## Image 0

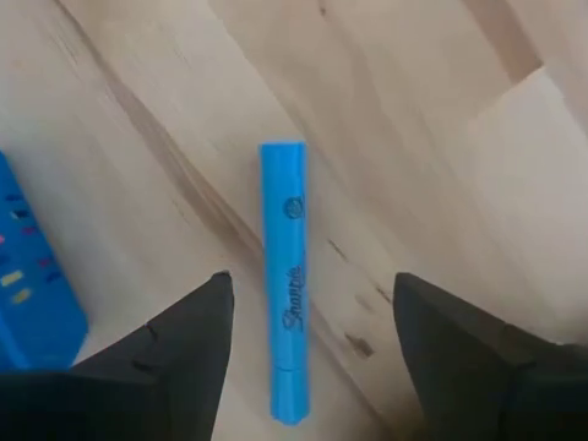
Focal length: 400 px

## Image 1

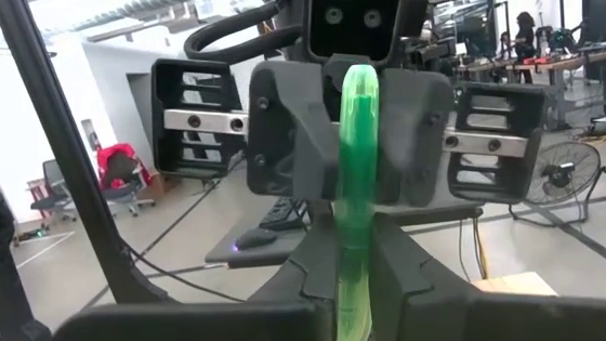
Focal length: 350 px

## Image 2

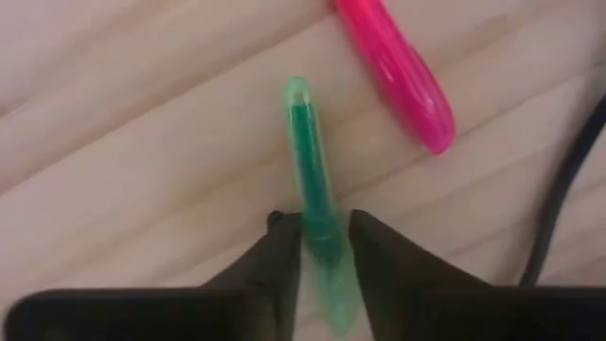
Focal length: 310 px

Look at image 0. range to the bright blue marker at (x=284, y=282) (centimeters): 15
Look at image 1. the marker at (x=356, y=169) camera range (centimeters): 9
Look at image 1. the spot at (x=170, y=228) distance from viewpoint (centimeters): 414
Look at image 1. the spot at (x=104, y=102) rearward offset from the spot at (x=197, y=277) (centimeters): 253
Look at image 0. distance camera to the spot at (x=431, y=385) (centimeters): 9
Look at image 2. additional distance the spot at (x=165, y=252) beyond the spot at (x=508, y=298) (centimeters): 7
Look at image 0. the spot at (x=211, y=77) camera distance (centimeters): 16
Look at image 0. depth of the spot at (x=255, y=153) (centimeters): 16
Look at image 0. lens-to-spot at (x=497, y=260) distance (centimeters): 17
